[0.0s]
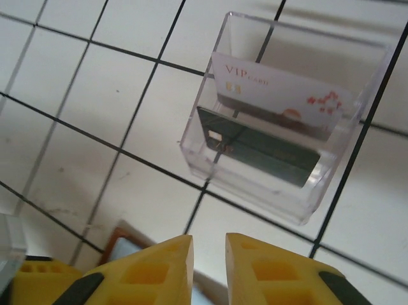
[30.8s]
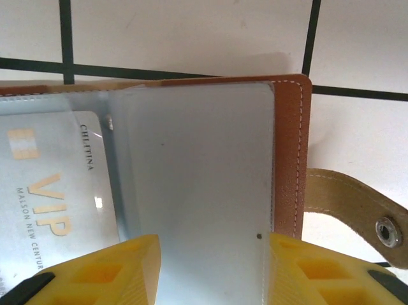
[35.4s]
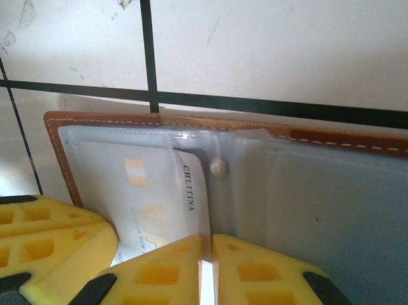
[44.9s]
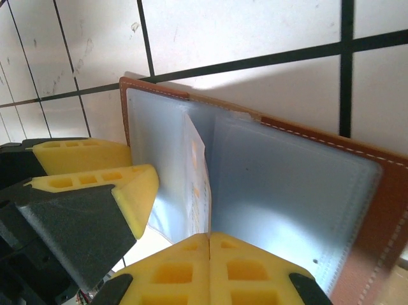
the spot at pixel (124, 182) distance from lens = 12.5 centimetres
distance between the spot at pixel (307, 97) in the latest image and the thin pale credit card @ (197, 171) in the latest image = 5.4 centimetres
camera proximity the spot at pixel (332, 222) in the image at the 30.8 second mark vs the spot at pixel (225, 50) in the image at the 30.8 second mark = The spot at pixel (225, 50) in the image at the 30.8 second mark
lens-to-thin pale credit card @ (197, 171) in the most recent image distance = 11.2 centimetres
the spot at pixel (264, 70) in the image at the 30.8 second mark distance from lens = 11.1 centimetres
